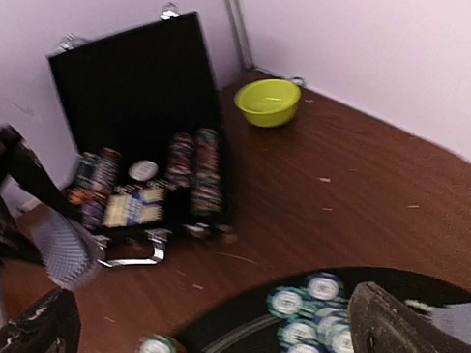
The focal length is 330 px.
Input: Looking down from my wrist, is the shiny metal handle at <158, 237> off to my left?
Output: yes
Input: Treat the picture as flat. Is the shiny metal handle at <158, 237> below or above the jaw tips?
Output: above
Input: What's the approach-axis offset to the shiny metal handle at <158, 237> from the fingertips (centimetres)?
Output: 27.6 cm
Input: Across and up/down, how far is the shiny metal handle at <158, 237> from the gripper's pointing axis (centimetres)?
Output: left 7.0 cm and down 21.3 cm
